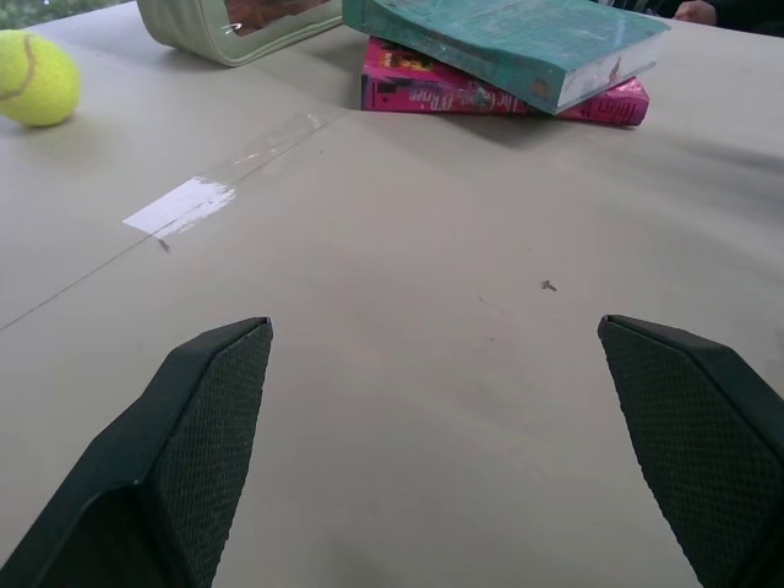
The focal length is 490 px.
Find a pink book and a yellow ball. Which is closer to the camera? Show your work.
Pink book: at (404, 80), depth ≈ 37.3 cm
Yellow ball: at (39, 76), depth ≈ 32.4 cm
Compare the depths: 32.4 < 37.3
Answer: yellow ball
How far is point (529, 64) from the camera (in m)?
0.332
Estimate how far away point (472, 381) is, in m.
0.200
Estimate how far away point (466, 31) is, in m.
0.376
